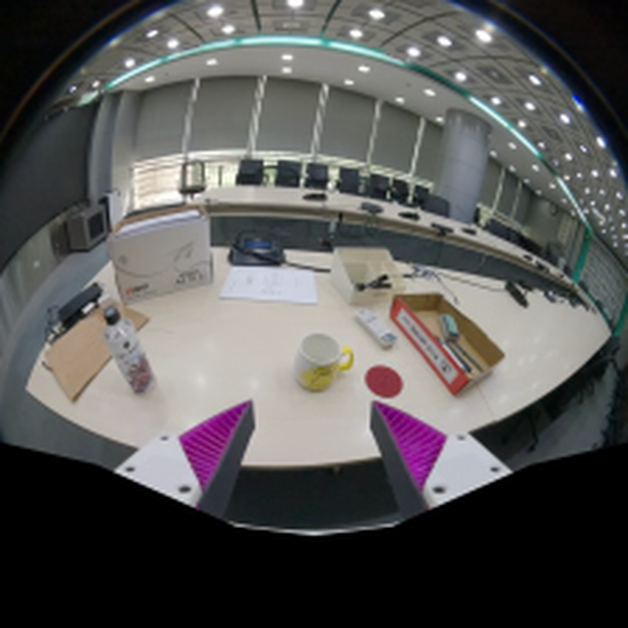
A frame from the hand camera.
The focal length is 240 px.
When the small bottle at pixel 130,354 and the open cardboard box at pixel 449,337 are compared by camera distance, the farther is the open cardboard box.
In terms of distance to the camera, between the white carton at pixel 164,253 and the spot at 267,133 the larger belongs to the spot at 267,133.
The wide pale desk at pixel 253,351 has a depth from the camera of 54.4 centimeters.
